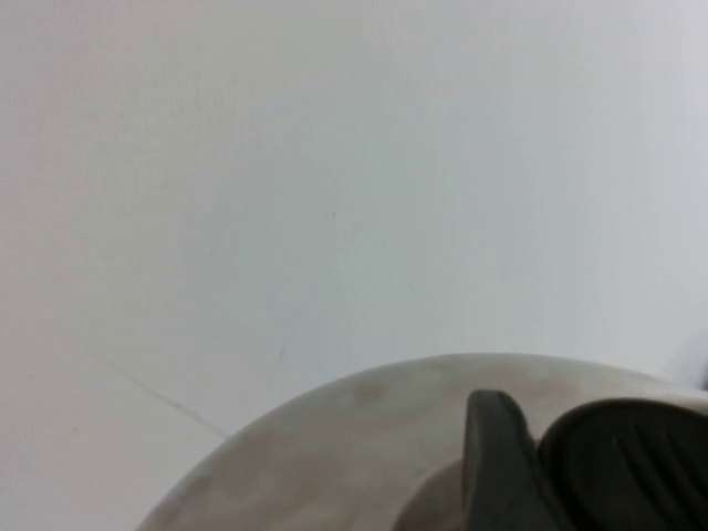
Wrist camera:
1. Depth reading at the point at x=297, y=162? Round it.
15 in
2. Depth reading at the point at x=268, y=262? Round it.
15 in
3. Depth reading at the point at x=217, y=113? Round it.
14 in
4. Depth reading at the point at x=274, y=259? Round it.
16 in
